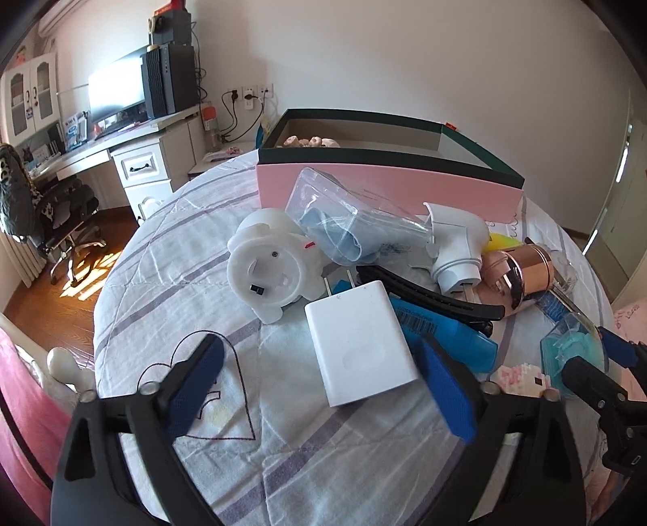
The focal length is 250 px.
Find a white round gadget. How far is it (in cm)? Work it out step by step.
Location: (275, 265)
Endpoints: (237, 229), (300, 296)
Apparent span = √((300 - 237)² + (296 - 229)²) = 92 px
True span ≈ 4.6 cm
Distance = focal length · true span / apparent span = 250 · 4.6 / 92 = 12.5 cm
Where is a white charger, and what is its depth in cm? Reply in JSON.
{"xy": [364, 358], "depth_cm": 9.4}
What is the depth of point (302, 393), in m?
0.103
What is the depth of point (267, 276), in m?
0.118
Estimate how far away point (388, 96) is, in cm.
106.9
